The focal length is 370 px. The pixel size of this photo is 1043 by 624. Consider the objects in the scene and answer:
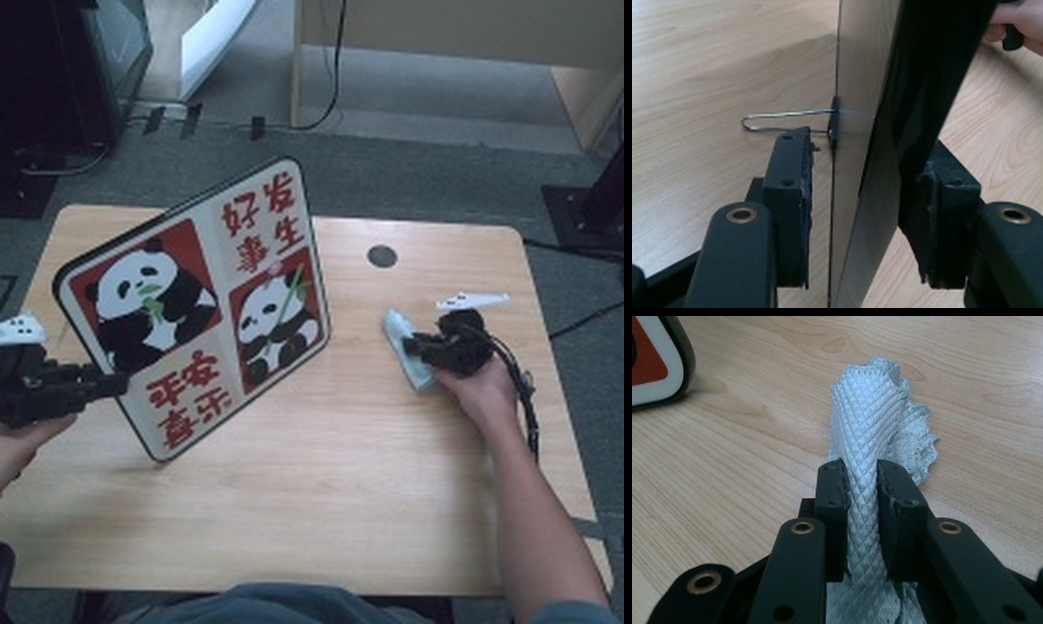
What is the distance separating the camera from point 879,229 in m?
0.096

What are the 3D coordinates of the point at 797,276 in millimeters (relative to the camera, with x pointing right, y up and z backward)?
(-9, -28, -83)

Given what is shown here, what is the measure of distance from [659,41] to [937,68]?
297mm

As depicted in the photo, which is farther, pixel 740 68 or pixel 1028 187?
pixel 1028 187

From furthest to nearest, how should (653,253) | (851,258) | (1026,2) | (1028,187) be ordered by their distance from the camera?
(1026,2) > (1028,187) > (653,253) > (851,258)

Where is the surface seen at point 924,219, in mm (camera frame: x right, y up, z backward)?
(19, -15, -84)

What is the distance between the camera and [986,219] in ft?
0.242

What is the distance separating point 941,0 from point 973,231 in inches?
1.94

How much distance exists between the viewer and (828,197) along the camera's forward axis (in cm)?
27.1

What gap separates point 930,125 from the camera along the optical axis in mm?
67

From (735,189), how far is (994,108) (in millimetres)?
314

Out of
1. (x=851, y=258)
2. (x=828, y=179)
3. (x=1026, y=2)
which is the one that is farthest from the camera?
(x=1026, y=2)

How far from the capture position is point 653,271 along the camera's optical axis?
7.82 inches

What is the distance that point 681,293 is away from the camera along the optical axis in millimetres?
67

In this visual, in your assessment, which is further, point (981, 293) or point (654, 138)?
point (654, 138)

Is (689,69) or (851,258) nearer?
(851,258)

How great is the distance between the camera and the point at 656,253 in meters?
0.204

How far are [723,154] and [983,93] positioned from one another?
313 millimetres

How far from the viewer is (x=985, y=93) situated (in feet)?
1.426

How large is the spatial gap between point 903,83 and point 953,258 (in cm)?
4.4

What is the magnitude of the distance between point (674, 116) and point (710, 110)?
0.087ft

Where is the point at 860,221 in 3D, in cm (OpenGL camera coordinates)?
(0.6, -1.7, -9.5)

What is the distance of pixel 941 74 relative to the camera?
5.9 cm
